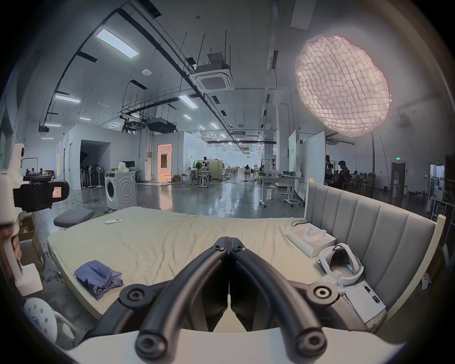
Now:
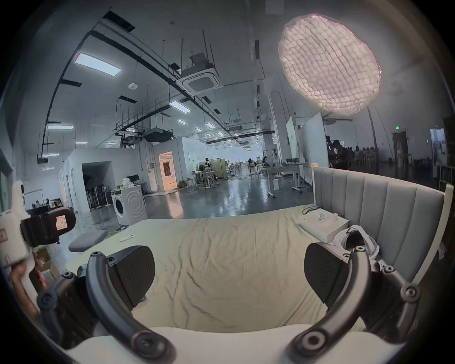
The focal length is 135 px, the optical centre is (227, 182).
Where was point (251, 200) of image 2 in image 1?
[242, 206]
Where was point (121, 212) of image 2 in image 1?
[112, 196]
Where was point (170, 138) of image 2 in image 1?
[173, 131]
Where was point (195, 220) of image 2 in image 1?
[184, 215]
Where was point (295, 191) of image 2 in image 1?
[287, 203]
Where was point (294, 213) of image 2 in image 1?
[283, 224]
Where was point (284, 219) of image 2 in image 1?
[273, 228]
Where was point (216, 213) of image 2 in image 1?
[205, 213]
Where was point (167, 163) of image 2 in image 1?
[165, 155]
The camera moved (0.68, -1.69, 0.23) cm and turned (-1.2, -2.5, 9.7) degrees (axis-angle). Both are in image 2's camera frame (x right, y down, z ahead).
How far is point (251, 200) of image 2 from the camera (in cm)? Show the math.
Match in image 1: (242, 206)
Lens distortion: small
With the camera's turn undone = (242, 206) rotated by (1.2, 2.5, -9.7) degrees = (252, 200)
Shift in x = 252 - 251 = 1 px, too small to triangulate
Depth ≈ 332.5 cm
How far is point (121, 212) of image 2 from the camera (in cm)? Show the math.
Match in image 1: (112, 196)
Lens distortion: too large to triangulate
Depth ≈ 233.1 cm
